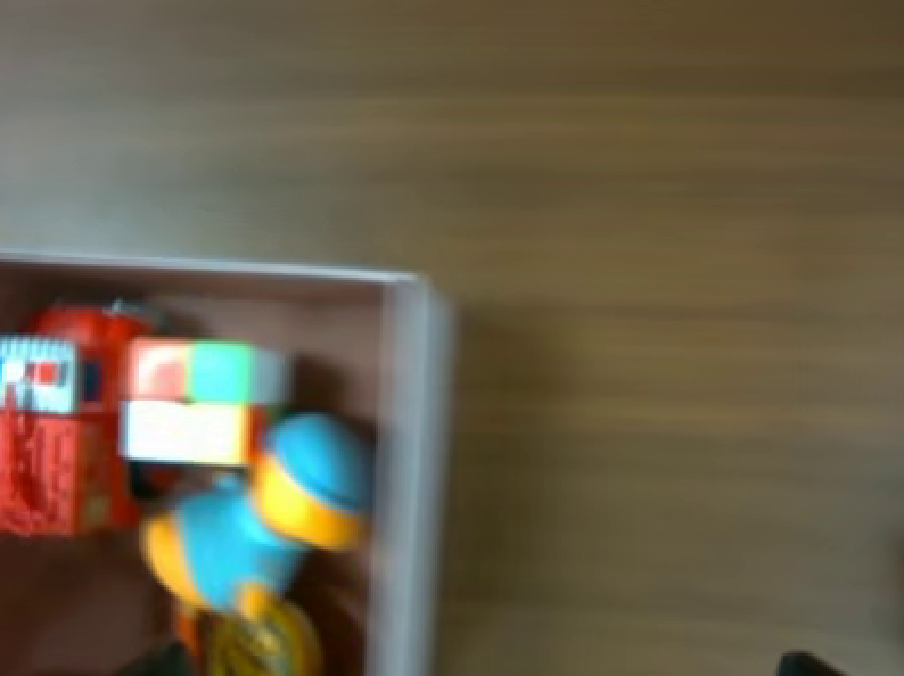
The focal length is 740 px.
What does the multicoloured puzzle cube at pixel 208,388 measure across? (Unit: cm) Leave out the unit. 5.8
